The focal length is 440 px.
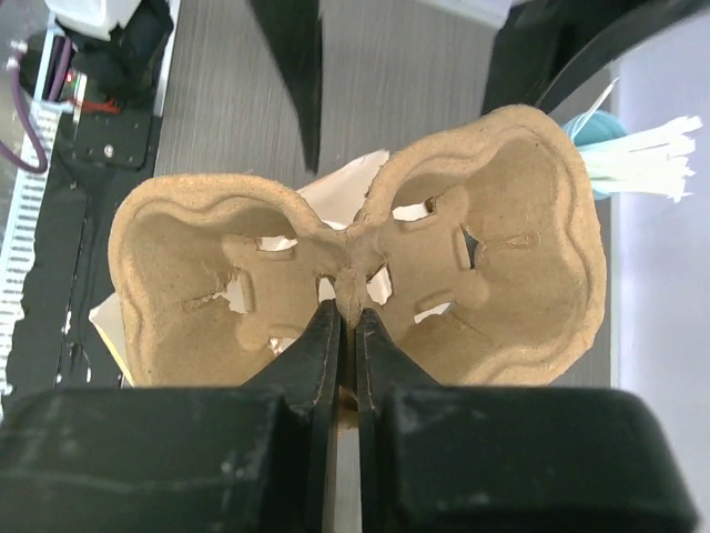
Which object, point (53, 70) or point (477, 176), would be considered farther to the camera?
point (53, 70)

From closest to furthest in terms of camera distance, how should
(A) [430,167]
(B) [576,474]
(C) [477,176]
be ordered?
(B) [576,474]
(A) [430,167]
(C) [477,176]

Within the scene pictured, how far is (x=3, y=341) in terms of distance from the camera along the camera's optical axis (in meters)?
0.433

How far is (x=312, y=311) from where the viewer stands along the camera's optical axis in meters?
0.180

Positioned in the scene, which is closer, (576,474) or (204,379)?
(576,474)

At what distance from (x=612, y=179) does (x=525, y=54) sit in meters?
0.425

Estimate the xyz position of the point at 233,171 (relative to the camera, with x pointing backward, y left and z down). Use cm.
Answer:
(-52.8, 15.0, -11.5)

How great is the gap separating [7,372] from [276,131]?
0.392m

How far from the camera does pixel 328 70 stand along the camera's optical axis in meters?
0.584

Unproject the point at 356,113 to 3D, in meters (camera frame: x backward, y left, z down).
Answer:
(-0.591, 0.000, -0.207)

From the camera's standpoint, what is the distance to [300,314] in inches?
7.20

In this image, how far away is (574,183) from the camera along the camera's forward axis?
16.2 cm

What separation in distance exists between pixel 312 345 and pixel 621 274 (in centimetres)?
78.3

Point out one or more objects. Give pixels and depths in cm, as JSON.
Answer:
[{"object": "pulp carrier", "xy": [189, 283], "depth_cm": 18.0}]

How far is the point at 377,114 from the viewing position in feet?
1.973

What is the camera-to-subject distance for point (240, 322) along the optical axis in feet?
0.641

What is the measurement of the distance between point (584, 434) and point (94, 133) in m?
0.562

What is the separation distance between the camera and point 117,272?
16.4 cm
